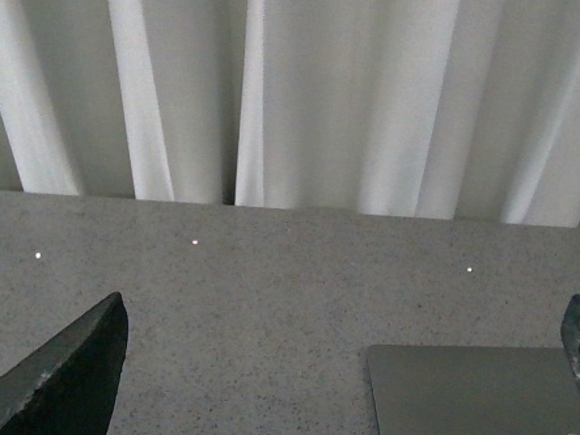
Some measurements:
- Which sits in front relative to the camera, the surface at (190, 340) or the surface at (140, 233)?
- The surface at (190, 340).
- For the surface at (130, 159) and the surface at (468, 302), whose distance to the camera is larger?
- The surface at (130, 159).
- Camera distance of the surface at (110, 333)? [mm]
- 90 mm.
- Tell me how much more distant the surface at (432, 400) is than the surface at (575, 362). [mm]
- 334 mm.
